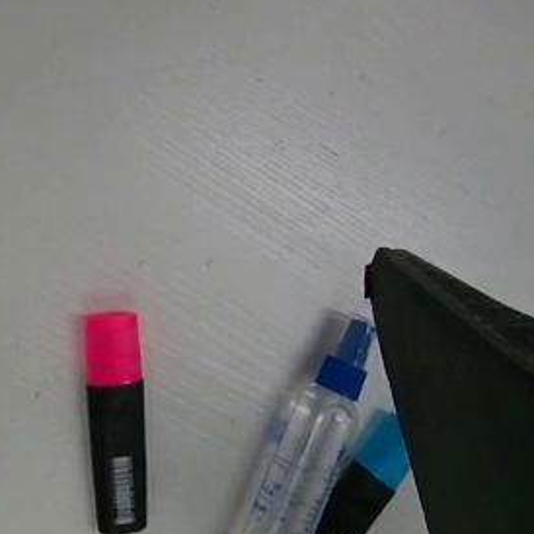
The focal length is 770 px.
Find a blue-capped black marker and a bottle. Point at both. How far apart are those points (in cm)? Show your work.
Blue-capped black marker: pixel (375, 472), depth ≈ 38.6 cm
Bottle: pixel (314, 423), depth ≈ 37.4 cm
Gap across the image ≈ 4.4 cm
Depth gap = 38.6 - 37.4 = 1.2 cm
Straight-line distance = √(gap across the image² + depth gap²) = √(4.4² + 1.2²) = 4.6 cm
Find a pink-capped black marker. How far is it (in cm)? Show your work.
Position in the image: (112, 334)
Edge pixels: (111, 312), (123, 532)
Span in pixels = √((123 - 111)² + (532 - 312)²) = 220 px
True span ≈ 10.5 cm
Depth = focal length × true span / span in pixels = 770 × 10.5 / 220 = 36.8 cm
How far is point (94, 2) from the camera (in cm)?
38.1
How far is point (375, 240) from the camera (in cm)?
40.5
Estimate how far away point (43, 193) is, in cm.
37.2
